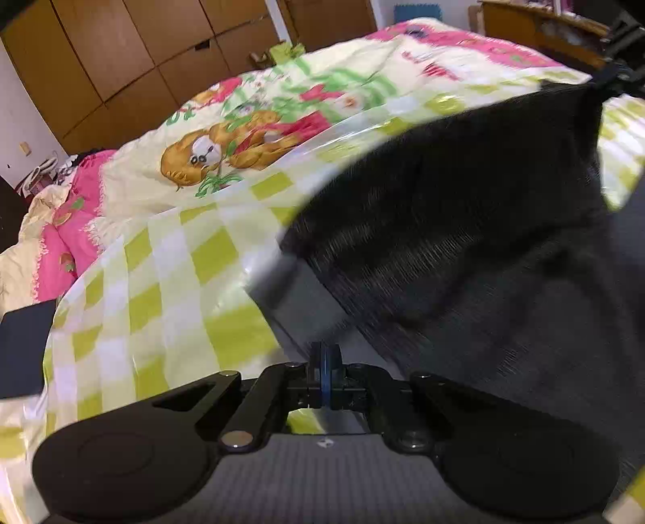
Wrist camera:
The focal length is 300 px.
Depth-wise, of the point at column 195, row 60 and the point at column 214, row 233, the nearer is the point at column 214, row 233.
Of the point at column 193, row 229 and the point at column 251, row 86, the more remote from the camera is the point at column 251, row 86.
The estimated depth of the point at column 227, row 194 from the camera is 16.3 inches.
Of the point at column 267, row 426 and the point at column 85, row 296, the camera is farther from the point at column 85, row 296.
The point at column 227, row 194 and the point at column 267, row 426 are 15.9 inches apart.
